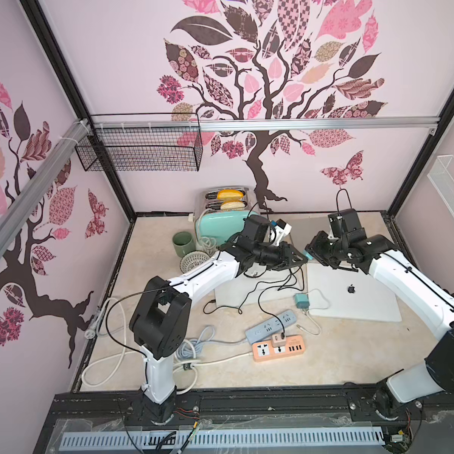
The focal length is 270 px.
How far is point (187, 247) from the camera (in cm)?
104.2
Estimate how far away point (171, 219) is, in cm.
123.8
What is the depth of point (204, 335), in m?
0.87
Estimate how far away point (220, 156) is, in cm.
106.5
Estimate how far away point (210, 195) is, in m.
1.06
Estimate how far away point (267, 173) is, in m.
1.13
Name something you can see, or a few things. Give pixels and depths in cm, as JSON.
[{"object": "black wire basket", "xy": [171, 140], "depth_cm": 95.2}, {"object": "pink charger on orange strip", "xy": [277, 341], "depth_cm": 80.6}, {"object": "orange power strip", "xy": [294, 345], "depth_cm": 83.8}, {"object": "front orange bread slice", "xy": [228, 205], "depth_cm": 100.0}, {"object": "green ceramic cup", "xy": [183, 243], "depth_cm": 105.6}, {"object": "white usb cable", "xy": [307, 310], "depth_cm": 93.0}]
